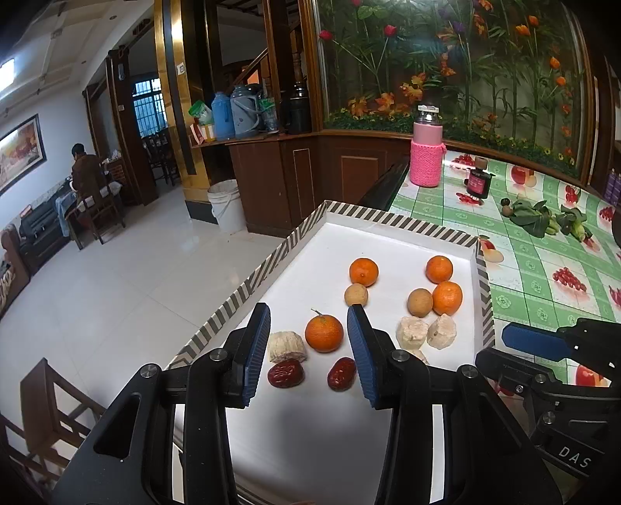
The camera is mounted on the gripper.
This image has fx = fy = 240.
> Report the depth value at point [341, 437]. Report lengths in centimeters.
Around 13.1 cm.
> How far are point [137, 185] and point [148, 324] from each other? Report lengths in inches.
Around 99.4 in.
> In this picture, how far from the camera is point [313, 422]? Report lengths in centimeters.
Around 14.2 cm.
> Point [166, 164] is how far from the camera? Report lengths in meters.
Around 3.366 m.
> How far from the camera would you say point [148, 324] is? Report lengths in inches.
Around 45.8 in.
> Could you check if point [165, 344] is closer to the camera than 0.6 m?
No.
